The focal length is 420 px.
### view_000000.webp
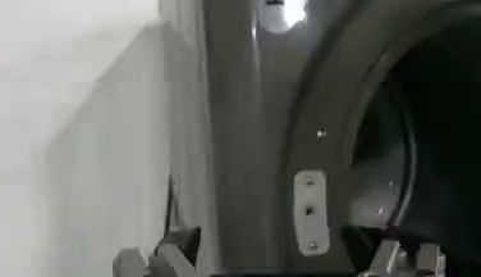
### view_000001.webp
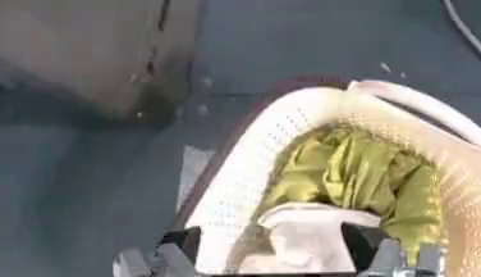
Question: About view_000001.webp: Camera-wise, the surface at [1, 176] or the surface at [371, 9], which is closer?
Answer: the surface at [371, 9]

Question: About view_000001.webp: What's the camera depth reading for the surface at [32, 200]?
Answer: 28 in

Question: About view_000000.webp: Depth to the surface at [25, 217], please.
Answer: 42 in

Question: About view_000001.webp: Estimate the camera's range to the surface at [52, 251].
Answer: 27 in

